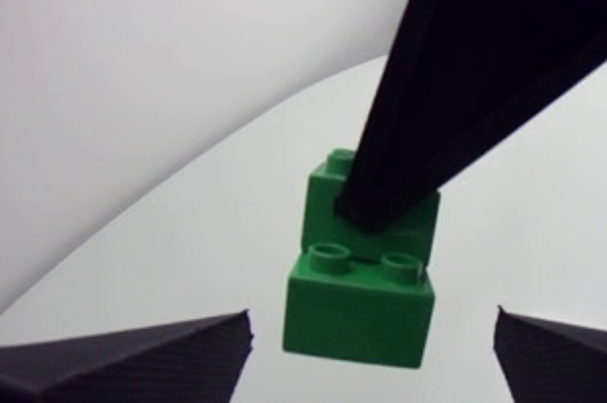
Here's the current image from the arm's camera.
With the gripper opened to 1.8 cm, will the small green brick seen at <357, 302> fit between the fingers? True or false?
false
